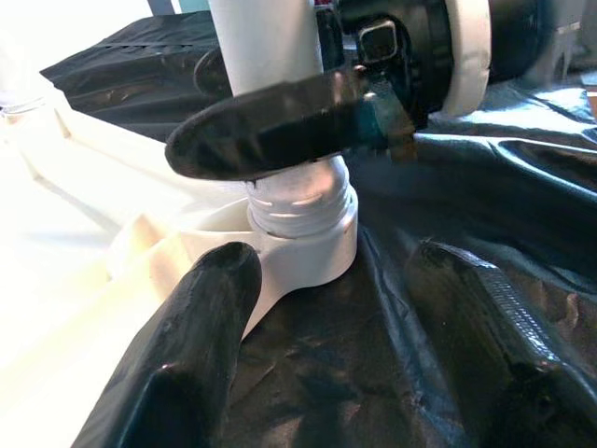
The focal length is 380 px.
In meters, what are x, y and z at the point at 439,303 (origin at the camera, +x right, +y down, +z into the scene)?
(0.029, 0.017, 0.081)

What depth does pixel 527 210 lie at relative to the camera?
0.183 metres

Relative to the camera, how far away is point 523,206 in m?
0.184

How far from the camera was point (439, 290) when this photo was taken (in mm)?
81

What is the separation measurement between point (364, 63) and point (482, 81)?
0.114 feet

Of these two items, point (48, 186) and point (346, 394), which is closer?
point (346, 394)

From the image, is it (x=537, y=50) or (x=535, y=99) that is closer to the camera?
(x=537, y=50)

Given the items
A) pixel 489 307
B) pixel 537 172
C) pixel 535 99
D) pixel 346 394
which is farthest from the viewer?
pixel 535 99

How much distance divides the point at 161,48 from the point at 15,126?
240mm

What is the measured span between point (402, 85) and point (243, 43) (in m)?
0.048

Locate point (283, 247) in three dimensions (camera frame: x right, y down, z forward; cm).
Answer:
(-0.8, 0.9, 14.7)

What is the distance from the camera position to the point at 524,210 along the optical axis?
18.3 cm

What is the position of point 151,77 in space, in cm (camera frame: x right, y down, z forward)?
(-16.3, -15.6, 39.7)

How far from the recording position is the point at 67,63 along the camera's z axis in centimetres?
48.7

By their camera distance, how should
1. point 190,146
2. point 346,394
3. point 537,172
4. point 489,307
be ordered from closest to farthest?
point 489,307, point 190,146, point 346,394, point 537,172

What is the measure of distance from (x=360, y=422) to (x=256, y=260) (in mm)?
68

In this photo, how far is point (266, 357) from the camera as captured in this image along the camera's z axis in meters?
0.147

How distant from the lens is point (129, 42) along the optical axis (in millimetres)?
522

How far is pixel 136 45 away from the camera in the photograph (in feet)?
1.656

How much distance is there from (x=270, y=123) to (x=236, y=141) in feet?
0.033

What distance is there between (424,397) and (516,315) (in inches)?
3.00

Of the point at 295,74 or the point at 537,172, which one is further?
the point at 537,172

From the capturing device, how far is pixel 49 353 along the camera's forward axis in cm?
10.3
